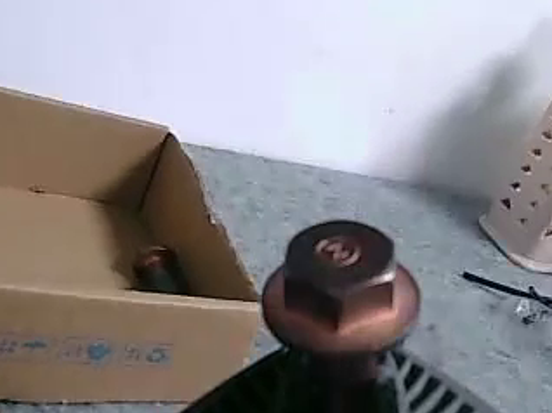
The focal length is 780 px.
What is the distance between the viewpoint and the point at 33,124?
0.39 metres

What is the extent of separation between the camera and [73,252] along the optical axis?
1.241ft

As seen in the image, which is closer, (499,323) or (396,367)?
(396,367)

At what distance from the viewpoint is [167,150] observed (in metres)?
0.42

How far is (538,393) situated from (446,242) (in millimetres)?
161

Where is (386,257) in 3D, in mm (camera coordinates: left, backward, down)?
(-15, -109, 7)

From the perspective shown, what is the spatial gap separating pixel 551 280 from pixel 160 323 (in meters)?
0.40

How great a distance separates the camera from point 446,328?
45.5 cm

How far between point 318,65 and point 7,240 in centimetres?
26.3

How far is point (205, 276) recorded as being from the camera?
1.175ft

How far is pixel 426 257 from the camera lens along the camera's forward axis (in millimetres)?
532

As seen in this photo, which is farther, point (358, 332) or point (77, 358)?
point (77, 358)

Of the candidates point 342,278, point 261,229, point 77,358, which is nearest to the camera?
point 342,278

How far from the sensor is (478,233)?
0.61 metres

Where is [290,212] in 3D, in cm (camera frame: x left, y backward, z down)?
(-1.0, -51.0, 0.4)

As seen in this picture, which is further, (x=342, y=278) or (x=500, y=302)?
(x=500, y=302)

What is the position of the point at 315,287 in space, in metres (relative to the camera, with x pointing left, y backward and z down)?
(-0.005, -0.106, 0.011)

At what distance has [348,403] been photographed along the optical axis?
0.376ft

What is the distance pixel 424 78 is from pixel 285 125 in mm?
118

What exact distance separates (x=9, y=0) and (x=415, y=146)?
321 millimetres

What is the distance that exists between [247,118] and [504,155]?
10.16 inches

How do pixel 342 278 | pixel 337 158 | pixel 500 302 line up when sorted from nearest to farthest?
pixel 342 278 → pixel 500 302 → pixel 337 158

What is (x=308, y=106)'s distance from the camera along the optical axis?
0.57 meters
